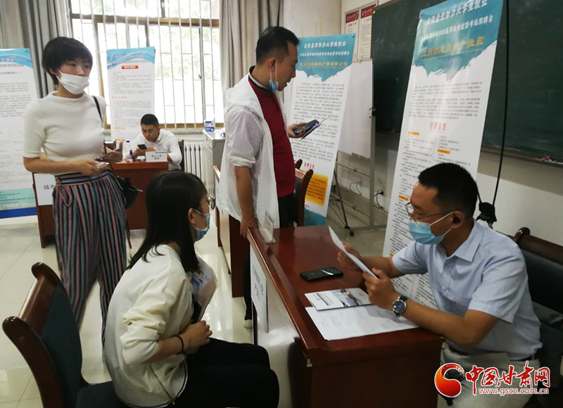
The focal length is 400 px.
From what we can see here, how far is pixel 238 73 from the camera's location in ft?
17.0

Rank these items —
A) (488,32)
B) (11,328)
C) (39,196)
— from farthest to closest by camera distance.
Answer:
(39,196) → (488,32) → (11,328)

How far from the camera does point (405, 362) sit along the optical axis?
96 centimetres

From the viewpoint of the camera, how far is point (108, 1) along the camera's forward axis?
16.1ft

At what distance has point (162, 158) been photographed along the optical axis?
3.62 m

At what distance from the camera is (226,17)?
502 centimetres

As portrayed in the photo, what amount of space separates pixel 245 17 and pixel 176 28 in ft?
2.99

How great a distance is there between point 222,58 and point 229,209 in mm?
3598

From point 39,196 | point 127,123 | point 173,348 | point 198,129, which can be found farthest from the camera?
point 198,129

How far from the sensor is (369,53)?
4.12 metres

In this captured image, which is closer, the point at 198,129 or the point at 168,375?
the point at 168,375

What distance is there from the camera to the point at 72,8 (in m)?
4.89

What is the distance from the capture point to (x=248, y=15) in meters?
5.05

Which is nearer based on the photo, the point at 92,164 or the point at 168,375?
the point at 168,375

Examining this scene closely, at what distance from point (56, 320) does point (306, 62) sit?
2961 mm

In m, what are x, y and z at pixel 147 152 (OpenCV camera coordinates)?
(-1.18, -0.46, 3.56)

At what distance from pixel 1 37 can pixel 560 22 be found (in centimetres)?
543

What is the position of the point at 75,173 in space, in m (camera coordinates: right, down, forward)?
(-0.85, -0.13, 1.68)

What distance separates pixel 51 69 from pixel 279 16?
4.04 metres

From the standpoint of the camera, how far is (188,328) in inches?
43.8

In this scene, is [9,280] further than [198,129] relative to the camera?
No

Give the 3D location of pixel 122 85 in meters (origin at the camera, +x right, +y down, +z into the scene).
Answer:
(-1.74, -1.30, 4.42)

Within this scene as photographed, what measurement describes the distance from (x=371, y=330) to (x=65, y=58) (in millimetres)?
1542
